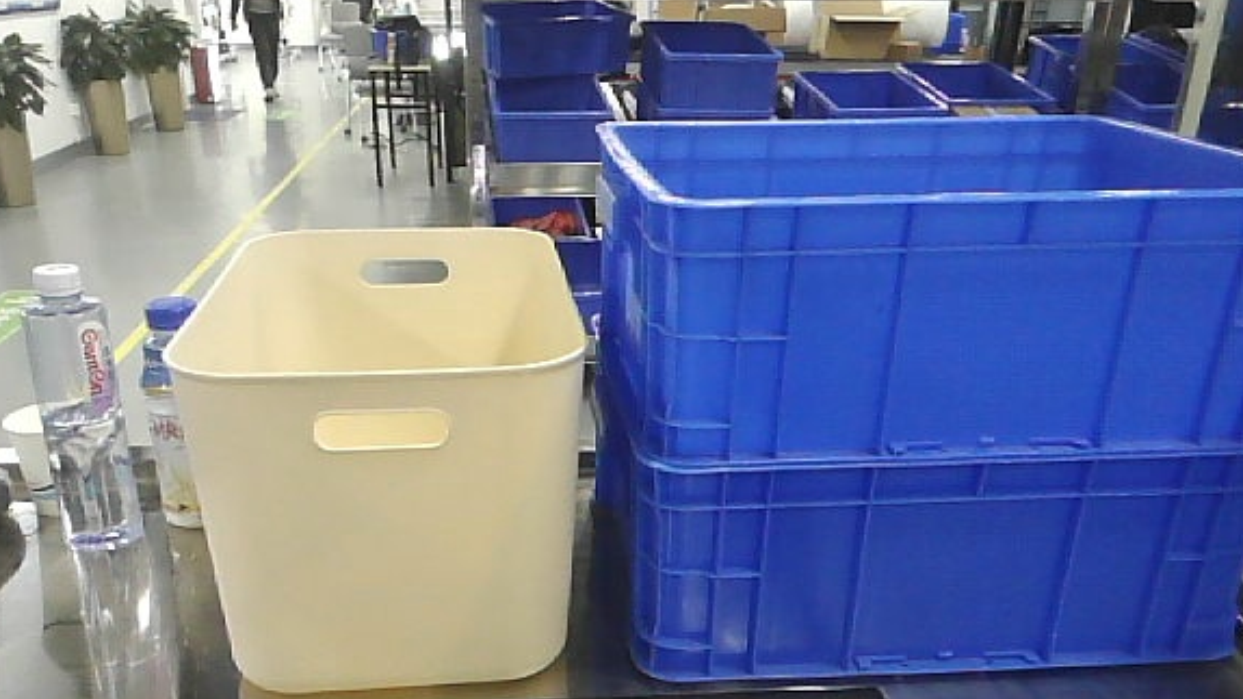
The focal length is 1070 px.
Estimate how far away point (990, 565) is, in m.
0.71
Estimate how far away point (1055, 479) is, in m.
0.68
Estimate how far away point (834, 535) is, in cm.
67.9
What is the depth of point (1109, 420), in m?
0.66
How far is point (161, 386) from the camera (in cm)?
87.8
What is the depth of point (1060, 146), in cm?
88.8
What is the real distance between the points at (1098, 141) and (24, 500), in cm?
96.5
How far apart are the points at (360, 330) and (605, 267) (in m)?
0.24
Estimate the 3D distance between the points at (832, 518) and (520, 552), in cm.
19.8
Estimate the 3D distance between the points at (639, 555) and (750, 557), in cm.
7.6
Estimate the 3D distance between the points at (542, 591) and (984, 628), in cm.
30.2
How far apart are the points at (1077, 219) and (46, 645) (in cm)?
74.0
